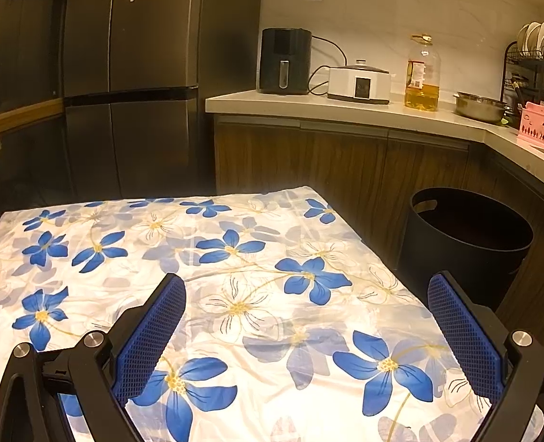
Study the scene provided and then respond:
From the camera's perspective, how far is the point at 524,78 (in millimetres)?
892

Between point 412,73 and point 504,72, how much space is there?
1.961 feet

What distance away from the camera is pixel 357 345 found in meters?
0.283

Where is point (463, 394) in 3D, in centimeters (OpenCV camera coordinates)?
(18.1, 18.0, 21.0)

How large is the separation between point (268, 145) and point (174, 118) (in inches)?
13.25

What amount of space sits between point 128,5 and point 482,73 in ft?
5.305

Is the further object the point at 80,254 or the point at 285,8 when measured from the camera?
the point at 285,8

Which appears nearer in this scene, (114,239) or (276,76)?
(114,239)

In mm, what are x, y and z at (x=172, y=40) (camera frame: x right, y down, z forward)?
(-331, -554, 770)

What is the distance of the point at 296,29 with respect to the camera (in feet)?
3.514

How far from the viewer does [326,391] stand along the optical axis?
0.785 ft

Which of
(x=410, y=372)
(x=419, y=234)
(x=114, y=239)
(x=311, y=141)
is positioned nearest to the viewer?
(x=410, y=372)

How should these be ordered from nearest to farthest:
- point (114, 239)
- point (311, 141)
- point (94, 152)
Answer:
point (114, 239), point (311, 141), point (94, 152)

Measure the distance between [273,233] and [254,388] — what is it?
292 mm

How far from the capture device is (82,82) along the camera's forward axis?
0.925 meters

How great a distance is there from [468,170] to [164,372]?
3.374 feet

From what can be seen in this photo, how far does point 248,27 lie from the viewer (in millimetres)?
1156

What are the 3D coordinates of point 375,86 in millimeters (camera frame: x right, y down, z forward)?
(393, -521, 1015)

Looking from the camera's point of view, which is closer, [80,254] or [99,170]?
[80,254]

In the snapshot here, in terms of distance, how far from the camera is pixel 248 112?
0.941 m

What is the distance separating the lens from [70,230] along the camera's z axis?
0.445 metres

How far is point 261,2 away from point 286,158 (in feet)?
3.018

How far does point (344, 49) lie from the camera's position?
1226 millimetres
